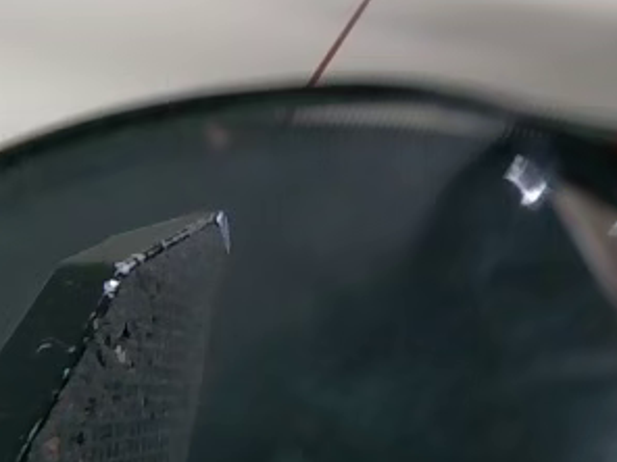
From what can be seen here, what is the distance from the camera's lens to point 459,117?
19.6 centimetres

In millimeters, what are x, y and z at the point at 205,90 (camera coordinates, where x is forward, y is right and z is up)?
(229, -27, 39)

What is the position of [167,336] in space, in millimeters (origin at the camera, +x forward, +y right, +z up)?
(86, -14, -10)

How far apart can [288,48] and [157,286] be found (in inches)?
6.70

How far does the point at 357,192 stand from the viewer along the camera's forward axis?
7.22 inches

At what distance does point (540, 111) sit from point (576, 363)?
0.090 metres

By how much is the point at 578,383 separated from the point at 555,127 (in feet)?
0.228

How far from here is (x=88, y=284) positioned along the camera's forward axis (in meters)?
0.077

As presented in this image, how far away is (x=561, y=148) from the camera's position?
7.32 inches

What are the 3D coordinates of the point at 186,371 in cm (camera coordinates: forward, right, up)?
(9.0, -1.2, -1.5)

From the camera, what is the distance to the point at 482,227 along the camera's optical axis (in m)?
0.173

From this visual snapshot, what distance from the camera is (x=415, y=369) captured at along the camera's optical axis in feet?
0.494

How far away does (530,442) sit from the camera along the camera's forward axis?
0.454 ft

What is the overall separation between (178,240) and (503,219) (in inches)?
3.93

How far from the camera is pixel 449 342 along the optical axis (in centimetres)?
15.4

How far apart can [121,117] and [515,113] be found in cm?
9.5

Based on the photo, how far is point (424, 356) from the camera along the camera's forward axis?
152 mm

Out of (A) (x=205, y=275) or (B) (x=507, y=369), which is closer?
(A) (x=205, y=275)

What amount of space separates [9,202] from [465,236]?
0.098 meters
